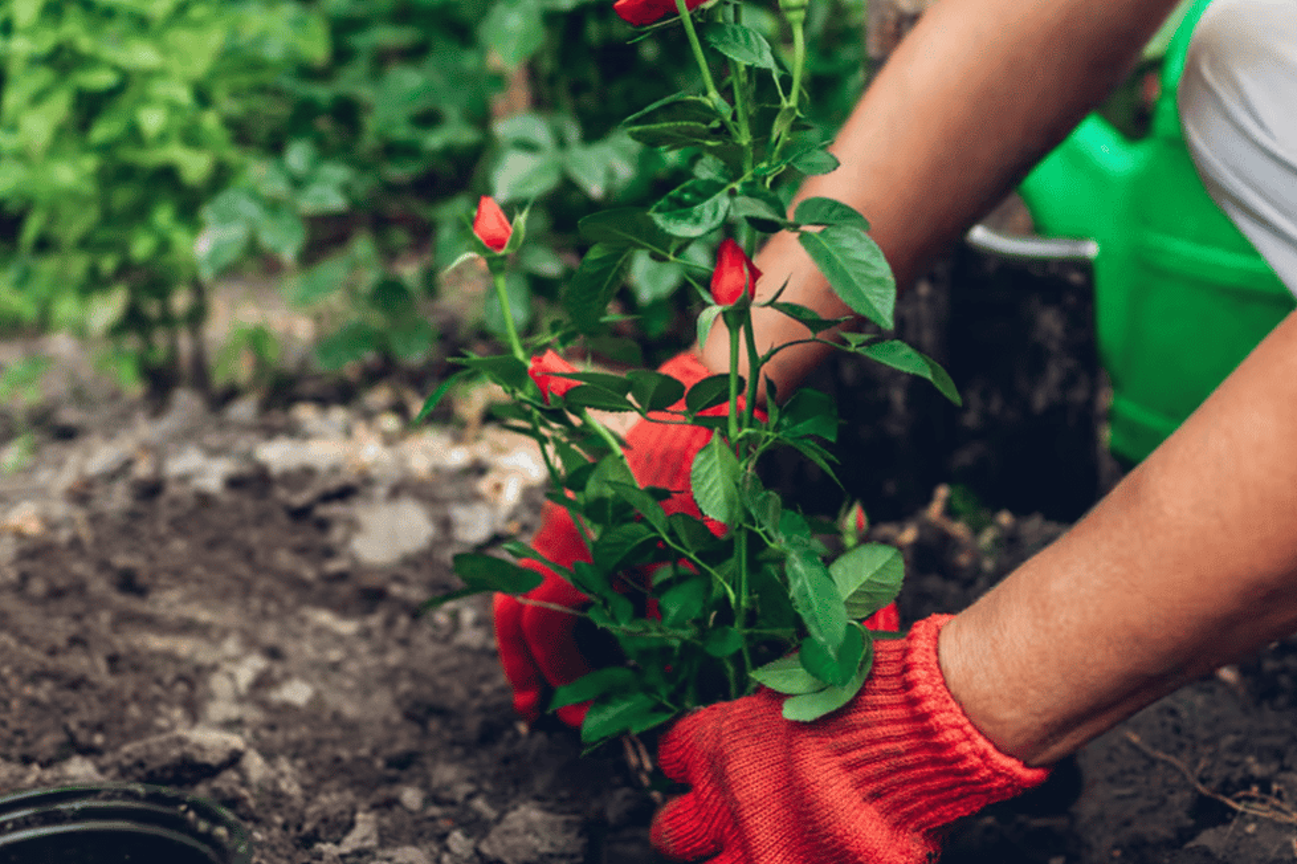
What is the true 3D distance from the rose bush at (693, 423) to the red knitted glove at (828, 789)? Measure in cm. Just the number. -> 16.6
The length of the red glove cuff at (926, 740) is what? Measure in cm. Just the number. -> 8.0
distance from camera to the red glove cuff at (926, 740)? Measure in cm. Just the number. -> 59.5
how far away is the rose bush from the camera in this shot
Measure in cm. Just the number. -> 60.4
